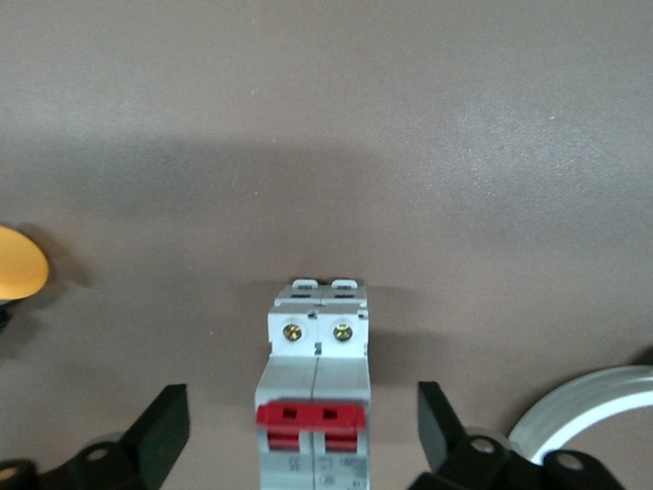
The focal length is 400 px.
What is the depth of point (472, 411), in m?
0.187
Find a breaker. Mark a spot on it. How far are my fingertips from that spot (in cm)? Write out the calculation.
Where the fingertips would meet: at (302, 390), depth ≈ 16.4 cm
Breaker: at (313, 393), depth ≈ 12.1 cm
Ahead = object depth - fingertip depth = 12.1 - 16.4 = -4.3 cm
Right of the fingertips ≈ 0.6 cm
Down from the fingertips ≈ -1.5 cm
Total distance = √(ahead² + right² + down²) = √((-4.3)² + 0.6² + (-1.5)²) = 4.6 cm
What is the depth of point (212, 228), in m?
0.178
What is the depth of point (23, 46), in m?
0.167
